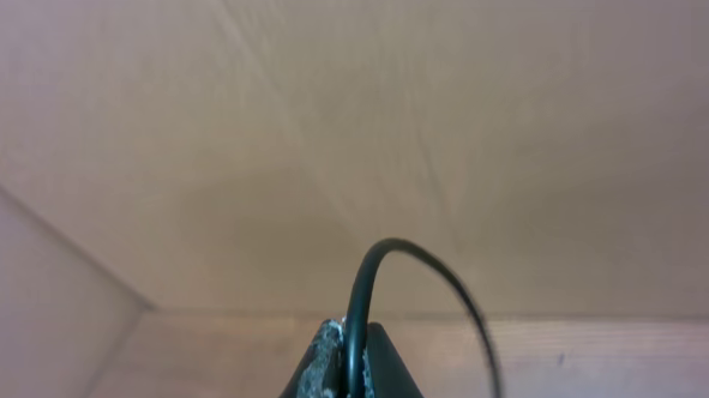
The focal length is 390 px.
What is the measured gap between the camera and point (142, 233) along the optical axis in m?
0.717

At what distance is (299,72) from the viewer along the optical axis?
0.387m

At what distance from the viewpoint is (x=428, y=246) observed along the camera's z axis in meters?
0.535

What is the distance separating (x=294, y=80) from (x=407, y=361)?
47.9cm

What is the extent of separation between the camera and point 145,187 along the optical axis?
0.604 metres

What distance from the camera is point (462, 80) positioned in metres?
0.350

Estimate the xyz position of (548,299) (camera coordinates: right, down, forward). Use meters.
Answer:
(0.280, 0.144, 0.551)

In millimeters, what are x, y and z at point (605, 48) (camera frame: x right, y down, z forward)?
(197, -118, 299)

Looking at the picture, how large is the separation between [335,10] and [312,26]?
0.091ft

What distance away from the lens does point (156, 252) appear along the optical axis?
0.754 metres

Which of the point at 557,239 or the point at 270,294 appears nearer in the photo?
the point at 557,239

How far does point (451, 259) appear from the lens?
542mm

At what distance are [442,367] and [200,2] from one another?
0.581 metres

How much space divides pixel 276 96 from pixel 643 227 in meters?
0.423

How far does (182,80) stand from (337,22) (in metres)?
0.198

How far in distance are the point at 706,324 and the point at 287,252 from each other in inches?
23.29

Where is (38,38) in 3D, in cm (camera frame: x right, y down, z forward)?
(-35.4, -18.0, 43.9)

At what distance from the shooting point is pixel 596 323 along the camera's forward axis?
1.817ft

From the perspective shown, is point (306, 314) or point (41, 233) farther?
point (41, 233)

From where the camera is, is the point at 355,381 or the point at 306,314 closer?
the point at 355,381

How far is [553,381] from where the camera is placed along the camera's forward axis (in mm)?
526

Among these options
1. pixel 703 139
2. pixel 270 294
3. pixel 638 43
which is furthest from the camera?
pixel 270 294

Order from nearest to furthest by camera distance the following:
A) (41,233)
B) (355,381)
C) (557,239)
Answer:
(355,381), (557,239), (41,233)
